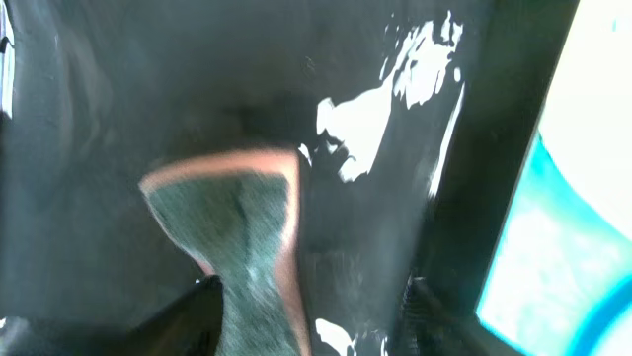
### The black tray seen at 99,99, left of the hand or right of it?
Confirmed: left.

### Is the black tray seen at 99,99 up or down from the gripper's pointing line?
Move the gripper up.

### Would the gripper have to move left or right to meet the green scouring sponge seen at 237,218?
The green scouring sponge seen at 237,218? left.

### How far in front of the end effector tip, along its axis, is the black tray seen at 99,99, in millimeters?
That'd be 52 millimeters.

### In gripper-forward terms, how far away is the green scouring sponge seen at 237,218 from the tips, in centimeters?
2 centimeters or so.

